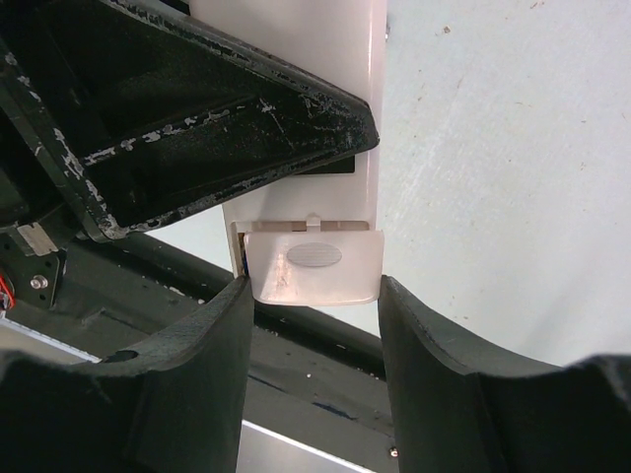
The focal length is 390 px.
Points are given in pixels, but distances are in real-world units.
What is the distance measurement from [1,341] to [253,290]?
0.44 metres

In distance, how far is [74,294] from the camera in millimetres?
375

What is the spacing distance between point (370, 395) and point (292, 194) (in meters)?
0.32

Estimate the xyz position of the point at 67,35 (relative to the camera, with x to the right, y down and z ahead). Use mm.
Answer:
(-62, -50, 93)

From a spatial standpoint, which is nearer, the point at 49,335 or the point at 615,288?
the point at 615,288

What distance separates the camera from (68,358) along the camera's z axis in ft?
1.35

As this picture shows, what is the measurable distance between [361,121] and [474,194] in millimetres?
226

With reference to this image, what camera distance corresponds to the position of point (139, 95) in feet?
0.33

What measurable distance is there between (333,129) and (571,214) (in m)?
0.28

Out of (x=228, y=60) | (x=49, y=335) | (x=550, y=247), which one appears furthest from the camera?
(x=49, y=335)

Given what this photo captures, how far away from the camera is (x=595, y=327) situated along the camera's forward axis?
13.35 inches

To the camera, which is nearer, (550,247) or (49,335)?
(550,247)

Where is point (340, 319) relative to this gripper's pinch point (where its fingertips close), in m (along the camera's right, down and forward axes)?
(0.021, 0.059, 0.214)

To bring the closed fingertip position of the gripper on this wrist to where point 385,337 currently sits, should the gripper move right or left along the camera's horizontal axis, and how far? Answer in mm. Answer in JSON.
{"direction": "right", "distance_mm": 22}

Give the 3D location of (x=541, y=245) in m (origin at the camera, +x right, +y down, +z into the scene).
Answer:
(0.183, 0.005, 0.315)

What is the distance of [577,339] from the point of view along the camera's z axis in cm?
34.5

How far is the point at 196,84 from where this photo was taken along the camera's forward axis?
0.331 ft

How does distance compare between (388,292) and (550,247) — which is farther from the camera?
(550,247)

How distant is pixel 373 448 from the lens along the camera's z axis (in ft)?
1.36

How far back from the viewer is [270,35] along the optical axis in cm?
10.4

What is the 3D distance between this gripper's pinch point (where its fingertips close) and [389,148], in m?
0.18

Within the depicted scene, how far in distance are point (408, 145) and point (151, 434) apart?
0.27m

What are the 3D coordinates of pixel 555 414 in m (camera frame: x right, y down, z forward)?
(0.025, 0.019, 0.041)

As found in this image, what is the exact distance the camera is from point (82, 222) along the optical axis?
0.11 metres

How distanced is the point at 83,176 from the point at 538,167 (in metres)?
0.30

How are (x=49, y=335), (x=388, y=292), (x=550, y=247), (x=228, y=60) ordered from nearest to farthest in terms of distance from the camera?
(x=228, y=60) → (x=388, y=292) → (x=550, y=247) → (x=49, y=335)

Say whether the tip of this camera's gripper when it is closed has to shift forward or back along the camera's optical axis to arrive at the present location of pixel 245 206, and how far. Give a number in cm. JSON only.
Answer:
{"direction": "back", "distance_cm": 2.0}
